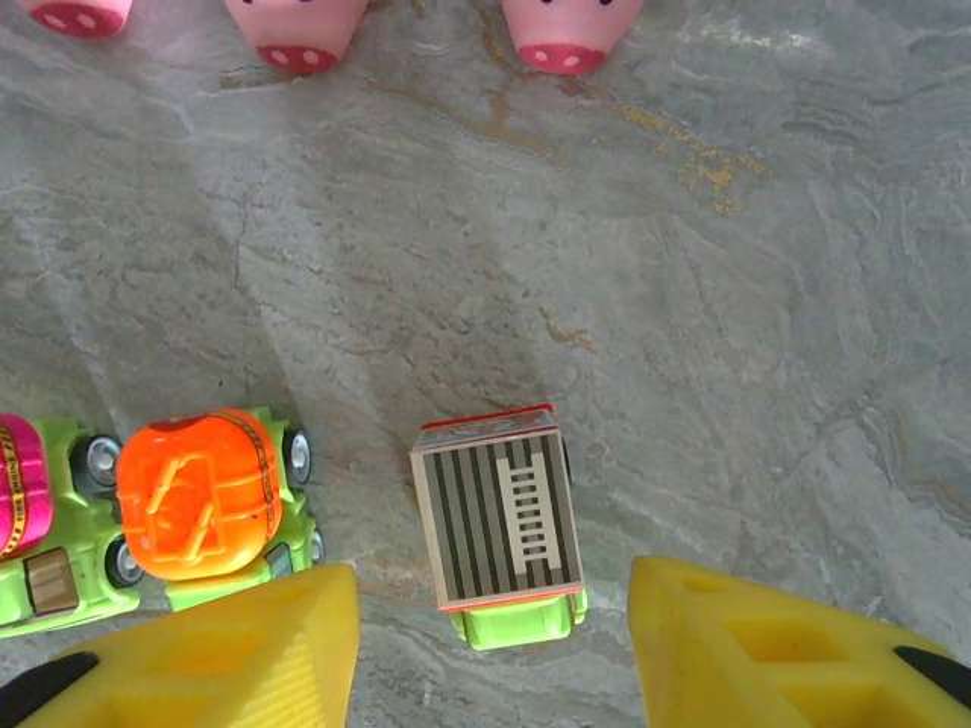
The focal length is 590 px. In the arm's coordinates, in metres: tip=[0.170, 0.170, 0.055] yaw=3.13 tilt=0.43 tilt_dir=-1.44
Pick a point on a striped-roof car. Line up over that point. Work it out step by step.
Striped-roof car: pixel (501, 516)
Spot straight below the gripper: (496, 572)
Gap right in the picture ≈ 0.001 m
Gap up in the picture ≈ 0.010 m
Picture right, in the arm's axes = (cos(yaw), sin(yaw)) = (cos(3.13), sin(3.13)) = (-1.000, 0.012)
Picture up, in the arm's axes = (-sin(yaw), cos(yaw)) = (-0.012, -1.000)
Move = gap right × picture right + gap up × picture up = 0.001 × (-1.000, 0.012) + 0.010 × (-0.012, -1.000) = (-0.001, -0.010) m
New position = tip + move = (0.170, 0.170) + (-0.001, -0.010) = (0.169, 0.160) m
Length of the move = √((-0.001)² + (-0.010)²) = 0.010 m
Already lined up (within 0.02 m)? 0.010 < 0.02, so yes
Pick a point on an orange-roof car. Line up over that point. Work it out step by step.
Orange-roof car: pixel (205, 508)
Spot straight below the gripper: (496, 572)
Gap right in the picture ≈ -0.050 m
Gap up in the picture ≈ 0.011 m
Picture right, in the arm's axes = (cos(yaw), sin(yaw)) = (cos(3.13), sin(3.13)) = (-1.000, 0.012)
Picture up, in the arm's axes = (-sin(yaw), cos(yaw)) = (-0.012, -1.000)
Move = gap right × picture right + gap up × picture up = -0.050 × (-1.000, 0.012) + 0.011 × (-0.012, -1.000) = (0.050, -0.012) m
New position = tip + move = (0.170, 0.170) + (0.050, -0.012) = (0.220, 0.158) m
Length of the move = √(0.050² + (-0.012)²) = 0.051 m
Already lined up (within 0.02 m)? 0.051 ≥ 0.02, so no
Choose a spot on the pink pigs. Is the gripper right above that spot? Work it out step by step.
Pink pigs: pixel (296, 31)
Spot straight below the gripper: (496, 572)
Gap right in the picture ≈ -0.038 m
Gap up in the picture ≈ 0.103 m
Picture right, in the arm's axes = (cos(yaw), sin(yaw)) = (cos(3.13), sin(3.13)) = (-1.000, 0.012)
Picture up, in the arm's axes = (-sin(yaw), cos(yaw)) = (-0.012, -1.000)
Move = gap right × picture right + gap up × picture up = -0.038 × (-1.000, 0.012) + 0.103 × (-0.012, -1.000) = (0.037, -0.103) m
New position = tip + move = (0.170, 0.170) + (0.037, -0.103) = (0.207, 0.067) m
Length of the move = √(0.037² + (-0.103)²) = 0.109 m
Lined up (within 0.02 m)? 0.109 ≥ 0.02, so no
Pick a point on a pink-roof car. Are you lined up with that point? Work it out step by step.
Pink-roof car: pixel (31, 524)
Spot straight below the gripper: (496, 572)
Gap right in the picture ≈ -0.091 m
Gap up in the picture ≈ 0.006 m
Picture right, in the arm's axes = (cos(yaw), sin(yaw)) = (cos(3.13), sin(3.13)) = (-1.000, 0.012)
Picture up, in the arm's axes = (-sin(yaw), cos(yaw)) = (-0.012, -1.000)
Move = gap right × picture right + gap up × picture up = -0.091 × (-1.000, 0.012) + 0.006 × (-0.012, -1.000) = (0.091, -0.007) m
New position = tip + move = (0.170, 0.170) + (0.091, -0.007) = (0.261, 0.163) m
Length of the move = √(0.091² + (-0.007)²) = 0.091 m
Lined up (within 0.02 m)? 0.091 ≥ 0.02, so no
